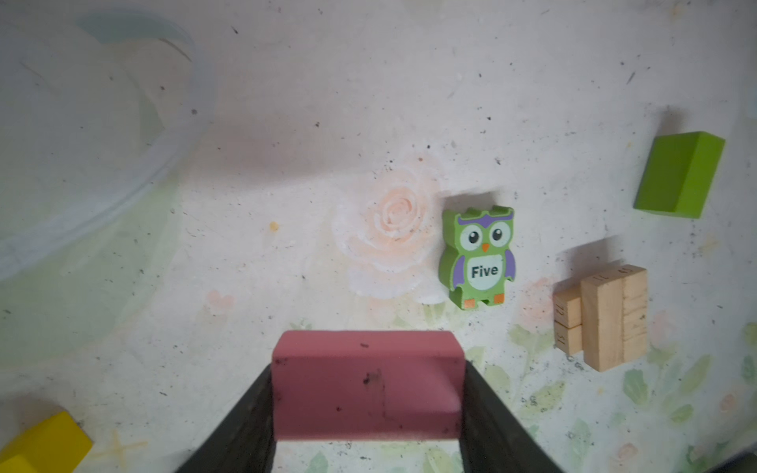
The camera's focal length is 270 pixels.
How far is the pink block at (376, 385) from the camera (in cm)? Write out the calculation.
True span ≈ 6.0 cm
Edge pixels: (273, 385), (463, 385)
Apparent span = 463 − 273 = 190 px
Distance = focal length × true span / apparent span = 270 × 6.0 / 190 = 8.5 cm
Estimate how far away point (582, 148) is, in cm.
21.9
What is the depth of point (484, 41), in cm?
18.8
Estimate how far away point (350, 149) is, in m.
0.18
